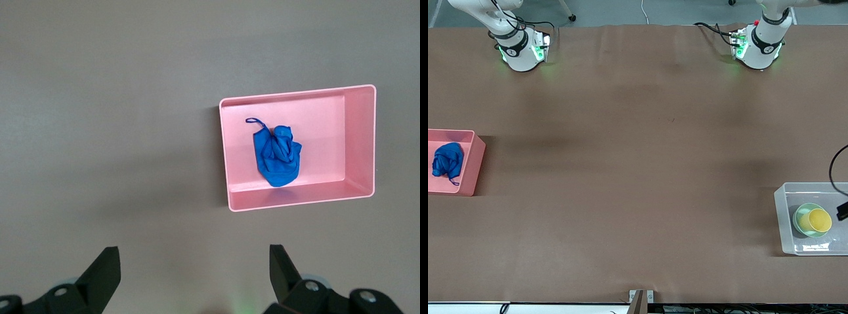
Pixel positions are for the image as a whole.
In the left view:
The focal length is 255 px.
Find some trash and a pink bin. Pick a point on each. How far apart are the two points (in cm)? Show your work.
Trash: at (278, 155), depth ≈ 58.7 cm
Pink bin: at (357, 141), depth ≈ 58.0 cm
Offset across the image ≈ 18.4 cm
Depth offset = 58.7 - 58.0 = 0.7 cm
Distance = sqrt(offset across the image^2 + depth offset^2) = sqrt(18.4^2 + 0.7^2) = 18.4 cm
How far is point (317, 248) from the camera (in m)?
0.677
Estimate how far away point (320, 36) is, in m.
0.575
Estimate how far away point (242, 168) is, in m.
0.629
